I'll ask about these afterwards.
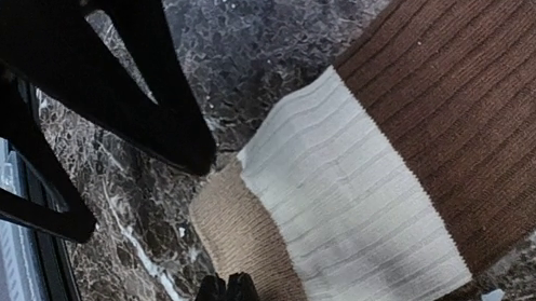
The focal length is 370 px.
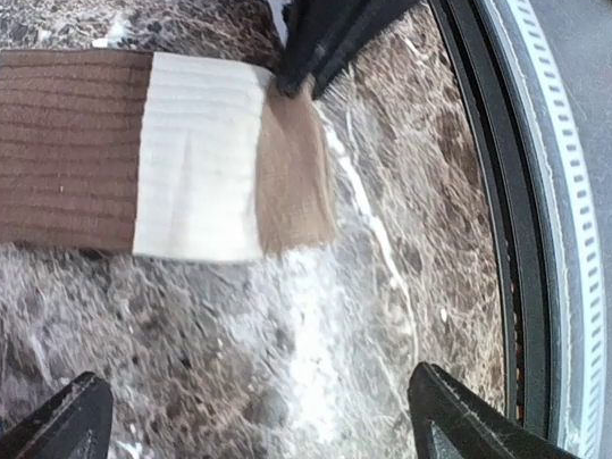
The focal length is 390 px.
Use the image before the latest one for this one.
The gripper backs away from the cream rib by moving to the left.
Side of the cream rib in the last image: left.
